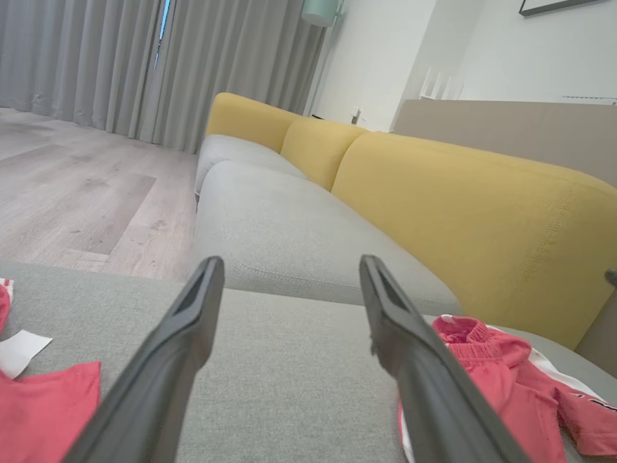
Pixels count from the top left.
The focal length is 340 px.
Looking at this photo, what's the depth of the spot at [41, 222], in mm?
1156 mm
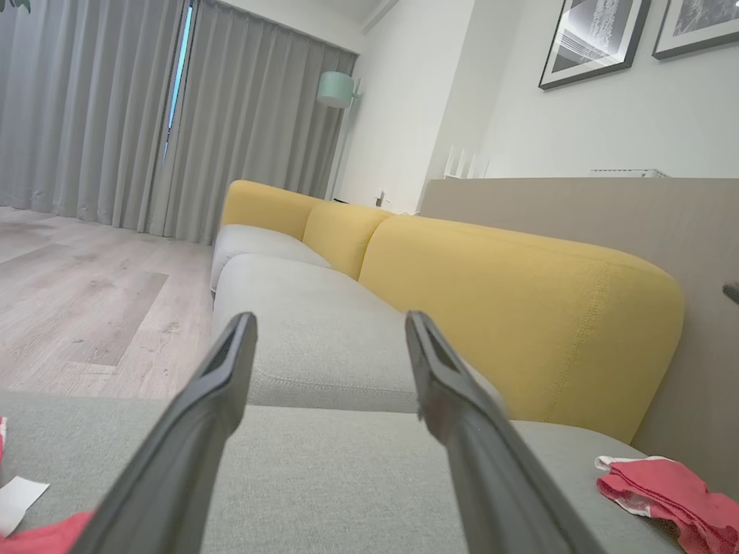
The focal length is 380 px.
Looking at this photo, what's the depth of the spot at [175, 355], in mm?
1200 mm
